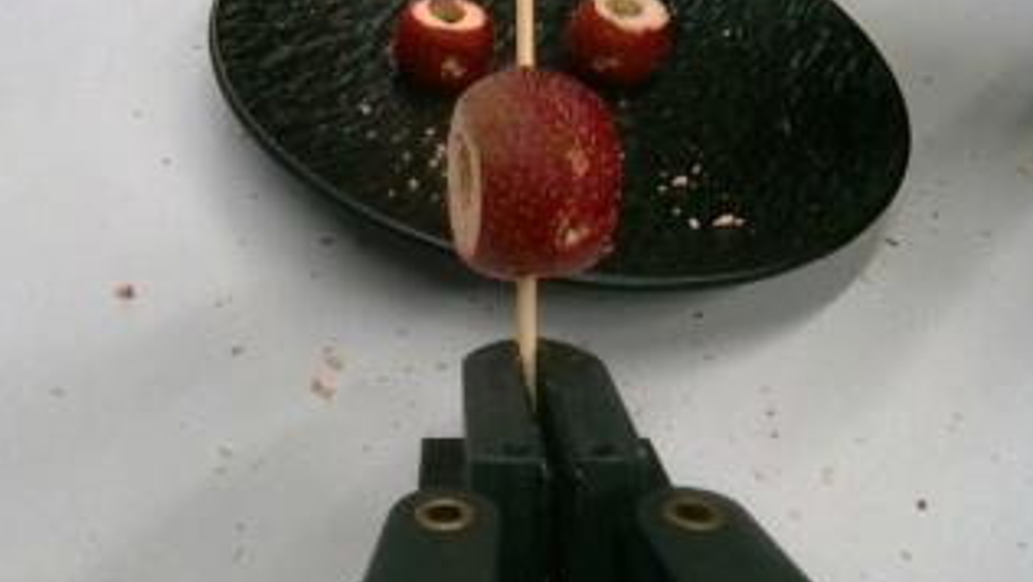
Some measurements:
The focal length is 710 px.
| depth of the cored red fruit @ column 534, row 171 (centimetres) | 8.0 |
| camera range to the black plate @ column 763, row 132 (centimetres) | 21.5 |
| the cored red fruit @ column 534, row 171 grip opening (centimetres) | 2.1 |
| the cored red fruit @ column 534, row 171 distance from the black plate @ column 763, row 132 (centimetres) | 16.7 |
